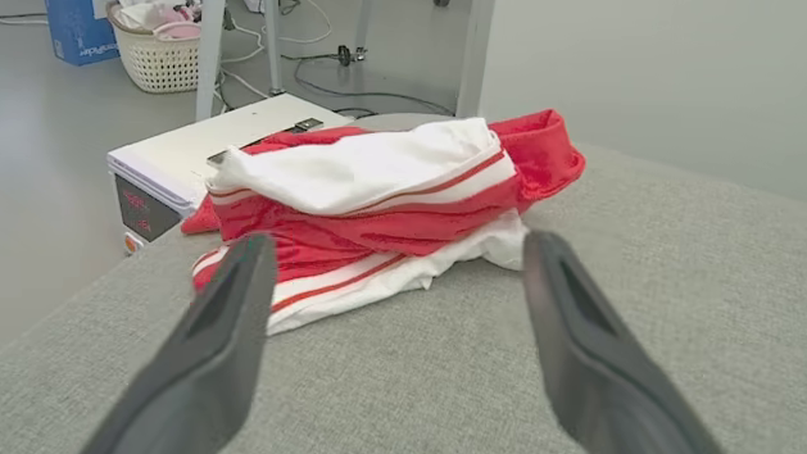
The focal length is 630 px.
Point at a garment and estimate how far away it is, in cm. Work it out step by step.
Pixel: (382, 207)
Edge pixels: (366, 132), (408, 289)
Size in pixels = sqrt((408 - 366)^2 + (289 - 132)^2) = 163 px
Actual size ≈ 8.3 cm
Depth = focal length * actual size / size in pixels = 630 * 8.3 / 163 = 32.1 cm
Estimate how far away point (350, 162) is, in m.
0.304
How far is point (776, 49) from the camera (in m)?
0.605
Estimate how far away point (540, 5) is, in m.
0.711
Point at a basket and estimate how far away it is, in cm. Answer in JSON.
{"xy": [161, 62], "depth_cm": 137.1}
